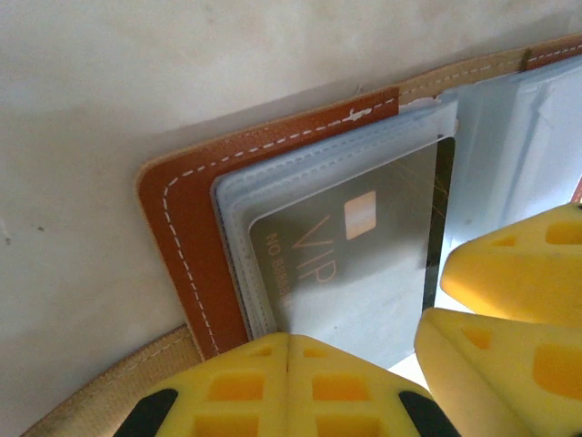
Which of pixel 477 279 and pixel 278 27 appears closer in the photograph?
pixel 278 27

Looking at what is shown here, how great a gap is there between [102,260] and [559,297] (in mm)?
100

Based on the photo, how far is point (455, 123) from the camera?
0.085 meters

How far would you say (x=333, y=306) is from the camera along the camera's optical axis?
9.3cm

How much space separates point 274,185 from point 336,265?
0.099ft

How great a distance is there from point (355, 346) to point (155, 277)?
6.5cm

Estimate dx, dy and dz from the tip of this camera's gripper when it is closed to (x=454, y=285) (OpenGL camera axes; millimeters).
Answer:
(47, 16, -7)

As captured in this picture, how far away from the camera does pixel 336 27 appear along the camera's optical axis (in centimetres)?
6.7

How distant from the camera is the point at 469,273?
0.313 ft

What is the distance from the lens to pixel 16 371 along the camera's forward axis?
67mm

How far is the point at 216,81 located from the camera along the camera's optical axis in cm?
6.1

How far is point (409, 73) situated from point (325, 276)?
5.1 cm

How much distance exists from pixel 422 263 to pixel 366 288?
2.1cm

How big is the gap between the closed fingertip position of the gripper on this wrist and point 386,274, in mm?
34

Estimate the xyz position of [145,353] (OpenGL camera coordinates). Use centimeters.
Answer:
(-3.1, -2.9, -7.9)

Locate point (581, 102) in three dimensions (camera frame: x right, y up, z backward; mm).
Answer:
(77, 31, -92)

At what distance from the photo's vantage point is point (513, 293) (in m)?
0.089

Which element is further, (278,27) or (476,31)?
(476,31)

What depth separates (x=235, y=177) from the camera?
0.063m

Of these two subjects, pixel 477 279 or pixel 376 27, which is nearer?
pixel 376 27

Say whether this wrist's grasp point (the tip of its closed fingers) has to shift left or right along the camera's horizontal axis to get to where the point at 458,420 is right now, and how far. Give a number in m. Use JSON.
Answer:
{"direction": "right", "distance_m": 0.034}

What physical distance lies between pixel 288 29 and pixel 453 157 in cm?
5.3

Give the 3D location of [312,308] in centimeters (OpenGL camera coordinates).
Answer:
(0.7, -2.2, -9.0)

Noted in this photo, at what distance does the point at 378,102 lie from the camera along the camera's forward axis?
75 millimetres
